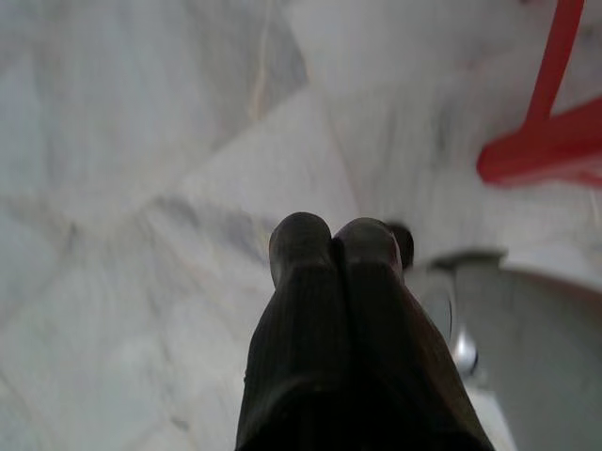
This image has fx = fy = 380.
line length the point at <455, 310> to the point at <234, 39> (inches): 22
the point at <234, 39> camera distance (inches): 24
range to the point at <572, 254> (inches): 23
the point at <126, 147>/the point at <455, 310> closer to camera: point at <455, 310>
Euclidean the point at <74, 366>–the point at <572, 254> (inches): 33
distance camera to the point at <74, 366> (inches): 26
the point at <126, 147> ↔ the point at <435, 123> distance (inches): 20
